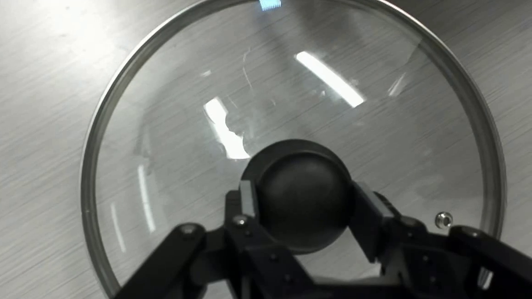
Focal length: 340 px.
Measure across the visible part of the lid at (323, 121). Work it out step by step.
True size ≈ 23.4 cm
Edges: (83, 159), (482, 97)
Apparent size = √((482 - 83)² + (159 - 97)²) = 404 px
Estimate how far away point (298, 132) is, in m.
0.285
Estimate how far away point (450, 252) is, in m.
0.117
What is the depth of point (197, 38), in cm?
26.4
